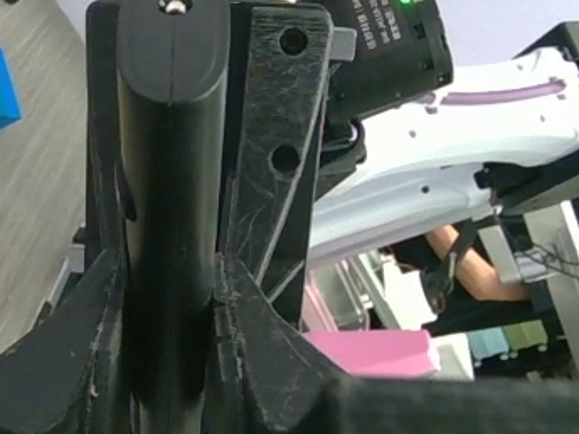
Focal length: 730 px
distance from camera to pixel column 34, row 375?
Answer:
I'd estimate 0.078 metres.
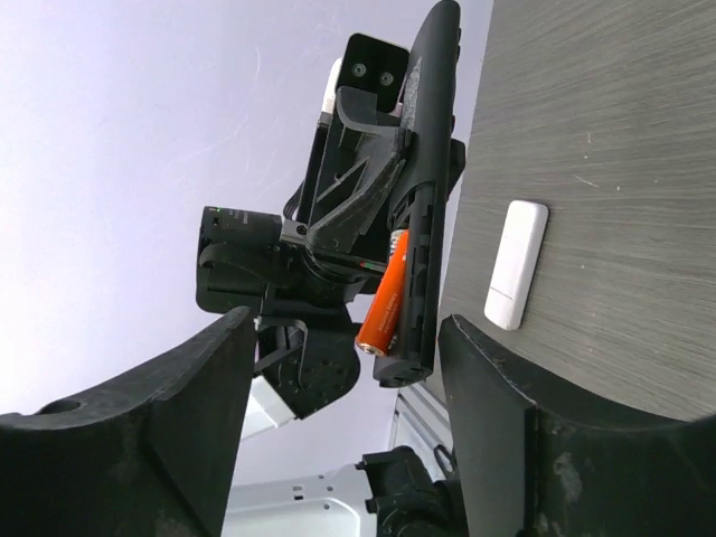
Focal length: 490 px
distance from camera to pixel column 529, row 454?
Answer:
I'd estimate 0.073 metres.
